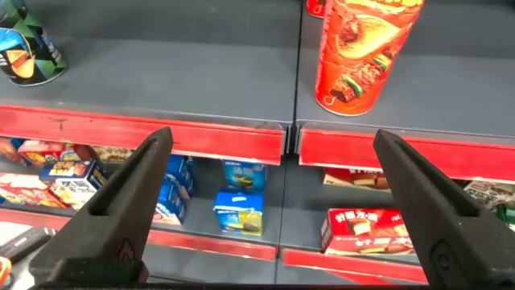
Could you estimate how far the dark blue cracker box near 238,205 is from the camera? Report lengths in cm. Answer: That's 48.2 cm.
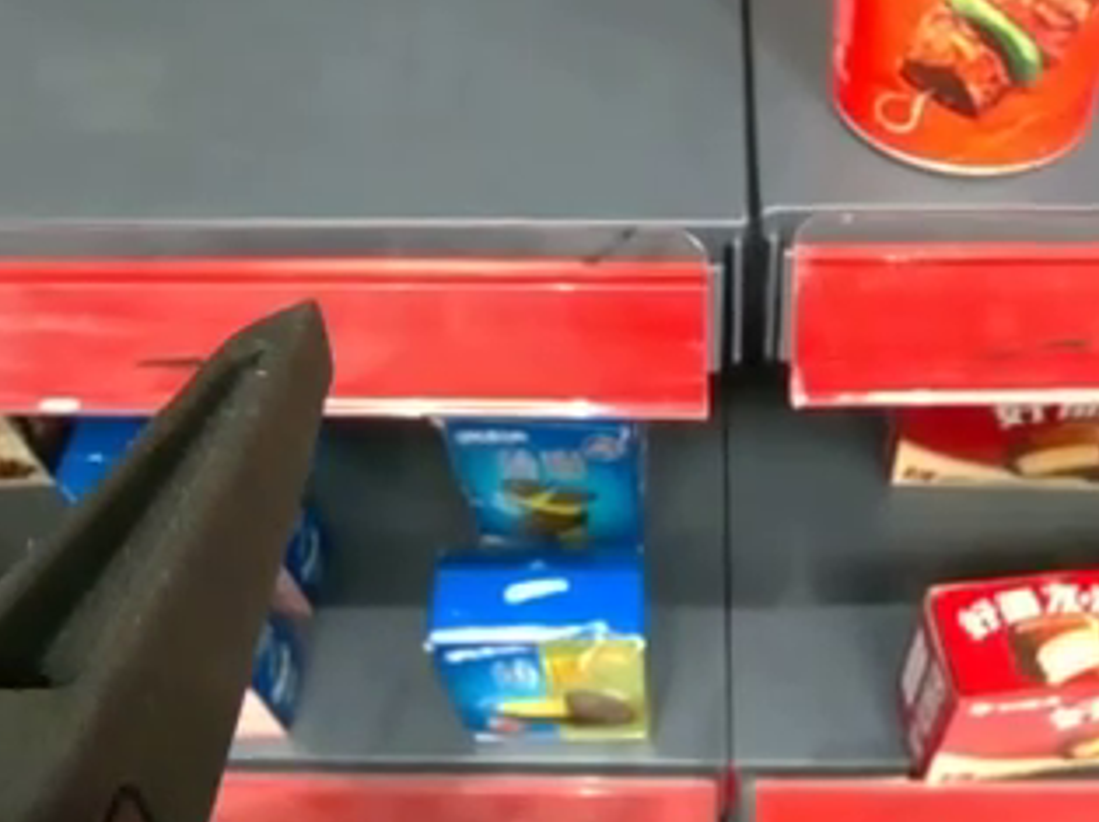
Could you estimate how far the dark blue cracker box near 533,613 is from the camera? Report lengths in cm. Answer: That's 47.3 cm.
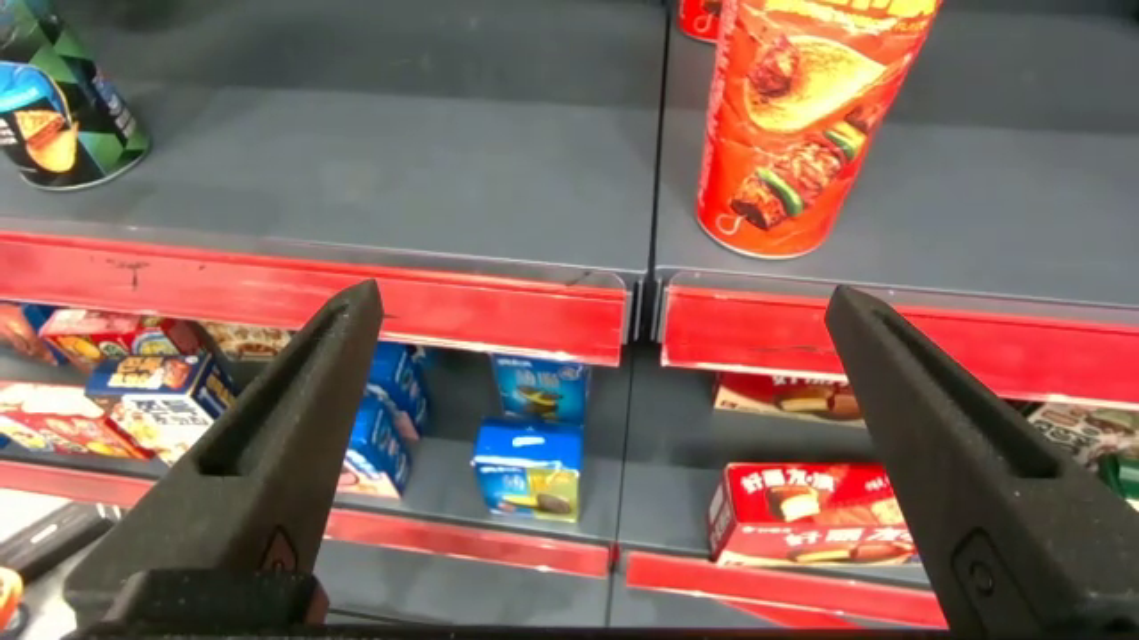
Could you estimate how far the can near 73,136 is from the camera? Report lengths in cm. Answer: That's 30.5 cm.
